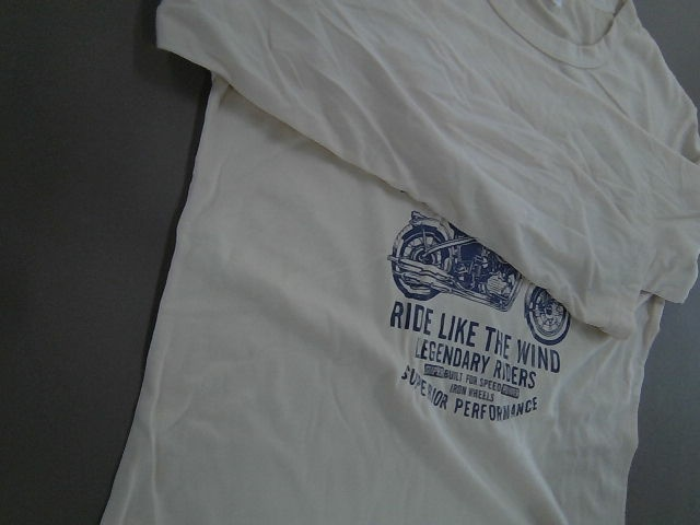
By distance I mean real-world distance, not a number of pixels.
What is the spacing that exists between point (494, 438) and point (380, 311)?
0.129 meters

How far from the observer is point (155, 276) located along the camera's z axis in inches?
9.81

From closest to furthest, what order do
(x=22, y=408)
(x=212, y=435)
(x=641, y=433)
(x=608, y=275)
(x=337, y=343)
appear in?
(x=22, y=408)
(x=212, y=435)
(x=337, y=343)
(x=608, y=275)
(x=641, y=433)

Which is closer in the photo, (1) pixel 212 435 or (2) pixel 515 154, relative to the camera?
(1) pixel 212 435

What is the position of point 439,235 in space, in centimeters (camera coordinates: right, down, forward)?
(5.9, -2.0, 33.6)

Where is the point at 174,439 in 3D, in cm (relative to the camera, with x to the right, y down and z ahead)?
(-8.7, 8.6, 25.1)

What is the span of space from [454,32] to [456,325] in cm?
19.8

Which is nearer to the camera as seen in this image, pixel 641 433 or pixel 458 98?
pixel 458 98

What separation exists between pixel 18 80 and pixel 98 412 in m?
0.154

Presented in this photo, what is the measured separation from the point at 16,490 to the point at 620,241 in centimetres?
43.6

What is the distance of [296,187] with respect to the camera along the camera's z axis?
0.286 meters

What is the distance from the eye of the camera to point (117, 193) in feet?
0.793

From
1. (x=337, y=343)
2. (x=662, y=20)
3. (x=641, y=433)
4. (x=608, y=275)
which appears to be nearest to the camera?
(x=337, y=343)

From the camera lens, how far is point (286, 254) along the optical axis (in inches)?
11.07

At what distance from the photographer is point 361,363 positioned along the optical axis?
0.992 feet

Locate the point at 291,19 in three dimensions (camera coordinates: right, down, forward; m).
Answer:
(-0.033, -0.138, 0.285)

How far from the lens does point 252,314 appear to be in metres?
0.271

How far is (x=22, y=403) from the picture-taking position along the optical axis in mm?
222

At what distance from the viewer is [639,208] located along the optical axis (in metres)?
0.436

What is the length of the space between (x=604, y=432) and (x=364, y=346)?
0.791ft

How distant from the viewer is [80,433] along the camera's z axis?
232mm

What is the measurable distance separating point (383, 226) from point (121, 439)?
0.182m

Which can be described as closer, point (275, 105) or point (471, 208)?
point (275, 105)
